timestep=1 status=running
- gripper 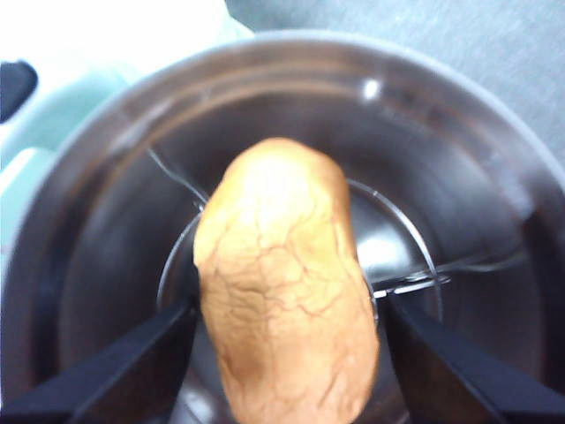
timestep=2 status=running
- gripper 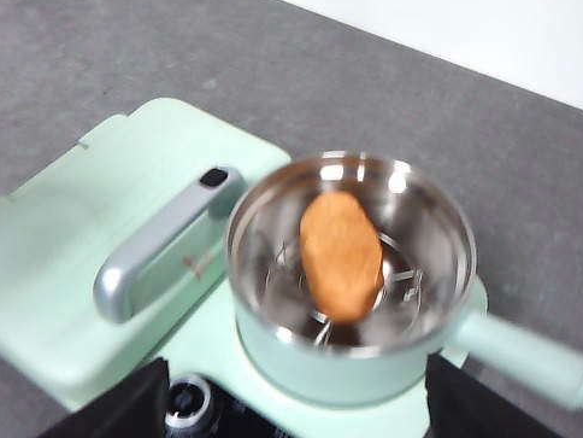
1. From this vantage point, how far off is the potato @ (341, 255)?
~336 mm.
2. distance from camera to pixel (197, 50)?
~706 mm.
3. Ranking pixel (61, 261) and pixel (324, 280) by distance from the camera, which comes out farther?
Pixel (61, 261).
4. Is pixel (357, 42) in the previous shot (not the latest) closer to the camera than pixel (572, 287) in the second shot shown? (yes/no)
Yes.
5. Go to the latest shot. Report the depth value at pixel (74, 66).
~684 mm.
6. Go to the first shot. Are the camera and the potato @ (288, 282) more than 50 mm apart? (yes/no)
Yes.
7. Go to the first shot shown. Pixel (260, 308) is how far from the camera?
~103 mm.
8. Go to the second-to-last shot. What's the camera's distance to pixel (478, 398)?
~71 mm.
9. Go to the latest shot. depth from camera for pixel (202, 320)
~399 mm.
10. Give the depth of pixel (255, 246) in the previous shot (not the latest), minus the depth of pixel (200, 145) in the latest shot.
-361 mm.
